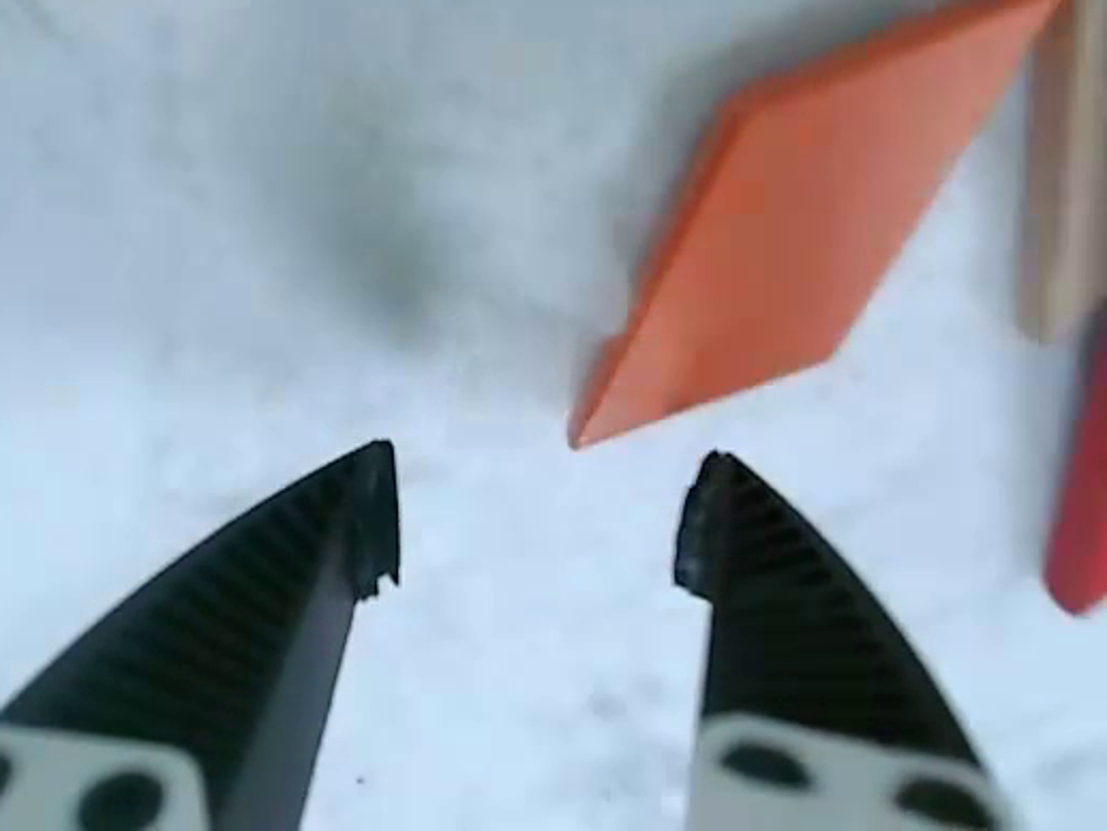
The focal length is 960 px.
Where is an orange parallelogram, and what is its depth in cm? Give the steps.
Location: (823, 161)
Endpoints: (709, 138), (892, 258)
Apparent size = √((892 - 709)² + (258 - 138)²) = 219 px
Real size ≈ 2.8 cm
Depth = focal length × real size / apparent size = 960 × 2.8 / 219 = 12.3 cm
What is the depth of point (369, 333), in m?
0.133
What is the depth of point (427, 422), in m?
0.139
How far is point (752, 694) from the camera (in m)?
0.084
